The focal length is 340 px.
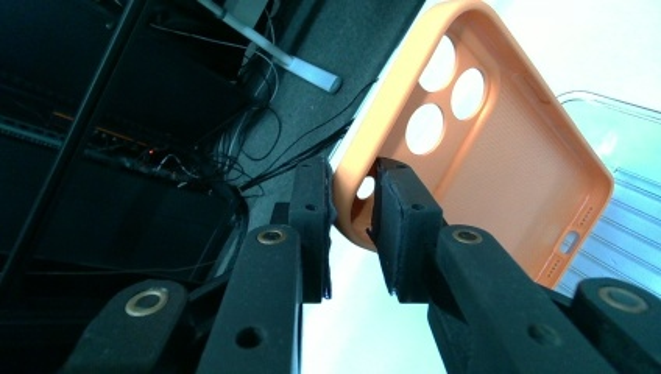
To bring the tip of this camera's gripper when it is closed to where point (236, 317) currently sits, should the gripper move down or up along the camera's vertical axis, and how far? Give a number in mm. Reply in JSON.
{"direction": "down", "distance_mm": 19}

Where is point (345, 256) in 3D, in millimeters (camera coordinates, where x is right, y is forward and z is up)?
(13, 281, -57)

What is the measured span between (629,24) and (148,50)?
1417mm

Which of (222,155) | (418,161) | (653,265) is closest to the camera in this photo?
(418,161)

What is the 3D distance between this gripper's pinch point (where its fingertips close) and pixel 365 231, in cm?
1.4

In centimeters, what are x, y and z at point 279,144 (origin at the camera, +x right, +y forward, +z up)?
(-21.7, 147.0, 18.7)

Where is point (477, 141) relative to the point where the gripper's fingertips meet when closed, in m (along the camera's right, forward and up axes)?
(0.046, 0.017, 0.019)

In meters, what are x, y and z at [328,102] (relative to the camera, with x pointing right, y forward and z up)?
(-0.007, 1.335, 0.336)

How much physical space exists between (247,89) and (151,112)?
0.481 m

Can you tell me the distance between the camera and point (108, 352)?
0.051m

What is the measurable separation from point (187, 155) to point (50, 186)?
0.956m

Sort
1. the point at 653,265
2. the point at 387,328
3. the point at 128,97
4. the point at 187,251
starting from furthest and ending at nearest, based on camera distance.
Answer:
the point at 128,97, the point at 187,251, the point at 387,328, the point at 653,265

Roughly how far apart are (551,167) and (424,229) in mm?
116

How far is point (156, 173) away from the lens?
1.523 meters

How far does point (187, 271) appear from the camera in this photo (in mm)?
1274

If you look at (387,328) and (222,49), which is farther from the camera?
(222,49)

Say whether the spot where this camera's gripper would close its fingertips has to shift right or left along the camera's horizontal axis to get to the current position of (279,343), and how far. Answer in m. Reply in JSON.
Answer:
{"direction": "left", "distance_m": 0.017}

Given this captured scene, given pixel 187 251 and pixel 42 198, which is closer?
pixel 42 198

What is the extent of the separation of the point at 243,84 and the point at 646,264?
72.42 inches

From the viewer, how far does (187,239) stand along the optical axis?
1291mm

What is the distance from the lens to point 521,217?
163 millimetres

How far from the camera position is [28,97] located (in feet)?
4.248

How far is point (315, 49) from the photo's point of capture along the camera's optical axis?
1.491m

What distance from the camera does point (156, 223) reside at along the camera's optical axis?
121.7cm

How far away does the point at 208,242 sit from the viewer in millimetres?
1353

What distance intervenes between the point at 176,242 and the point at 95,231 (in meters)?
0.264

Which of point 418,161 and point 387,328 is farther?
point 387,328
